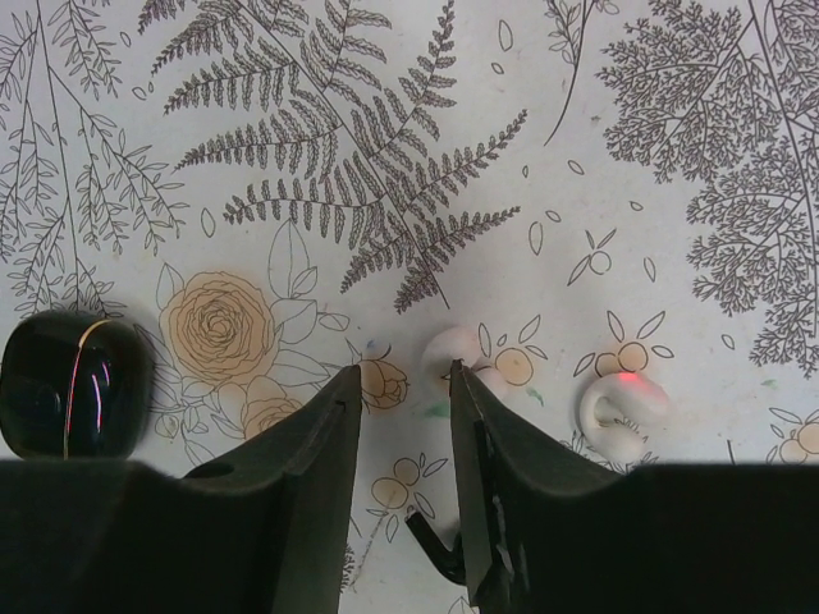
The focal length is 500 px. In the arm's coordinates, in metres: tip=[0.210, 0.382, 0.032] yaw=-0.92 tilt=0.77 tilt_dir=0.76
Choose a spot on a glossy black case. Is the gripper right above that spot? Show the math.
Glossy black case: pixel (49, 376)
Spot straight below the gripper: (410, 366)
Error right in the image ≈ -0.109 m
Error up in the image ≈ -0.001 m
Image right, in the arm's axes = (cos(yaw), sin(yaw)) = (cos(-0.92), sin(-0.92)) = (0.606, -0.796)
Image up, in the arm's axes = (-sin(yaw), cos(yaw)) = (0.796, 0.606)
Move = error right × image right + error up × image up = -0.109 × (0.606, -0.796) + (-0.001) × (0.796, 0.606) = (-0.067, 0.086) m
Target = tip + move = (0.210, 0.382) + (-0.067, 0.086) = (0.143, 0.468) m
Distance to move = √((-0.067)² + 0.086²) = 0.109 m
Lined up (within 0.02 m)? 0.109 ≥ 0.02, so no
